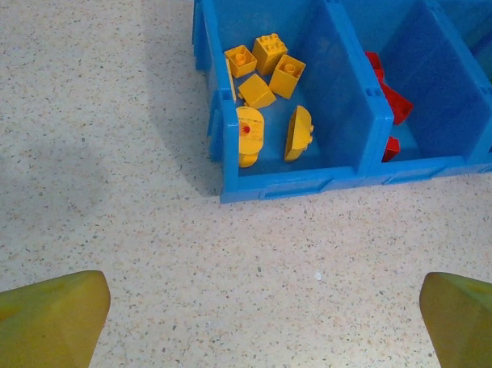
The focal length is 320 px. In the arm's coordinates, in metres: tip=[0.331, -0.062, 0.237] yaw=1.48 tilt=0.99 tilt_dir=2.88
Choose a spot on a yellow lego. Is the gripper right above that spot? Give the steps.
Yellow lego: at (270, 48)
Where the gripper would land: (202, 324)
Offset right in the image ~ 0.049 m
Offset up in the image ~ 0.317 m
Image right, in the arm's axes = (cos(yaw), sin(yaw)) = (cos(1.48), sin(1.48)) = (0.091, 0.996)
Image up, in the arm's axes = (-sin(yaw), cos(yaw)) = (-0.996, 0.091)
Move = offset right * image right + offset up * image up = 0.049 * (0.091, 0.996) + 0.317 * (-0.996, 0.091) = (-0.311, 0.078) m
New position = tip + move = (0.331, -0.062) + (-0.311, 0.078) = (0.020, 0.016) m
Length of the move = sqrt((-0.311)**2 + 0.078**2) = 0.321 m
Lined up (within 0.02 m)? 0.321 >= 0.02, so no
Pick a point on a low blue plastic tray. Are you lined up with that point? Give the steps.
Low blue plastic tray: at (435, 39)
Where the gripper would land: (202, 324)
Offset right in the image ~ 0.250 m
Offset up in the image ~ 0.327 m
Image right, in the arm's axes = (cos(yaw), sin(yaw)) = (cos(1.48), sin(1.48)) = (0.091, 0.996)
Image up, in the arm's axes = (-sin(yaw), cos(yaw)) = (-0.996, 0.091)
Move = offset right * image right + offset up * image up = 0.250 * (0.091, 0.996) + 0.327 * (-0.996, 0.091) = (-0.303, 0.279) m
New position = tip + move = (0.331, -0.062) + (-0.303, 0.279) = (0.028, 0.217) m
Length of the move = sqrt((-0.303)**2 + 0.279**2) = 0.412 m
Lined up (within 0.02 m)? 0.412 >= 0.02, so no
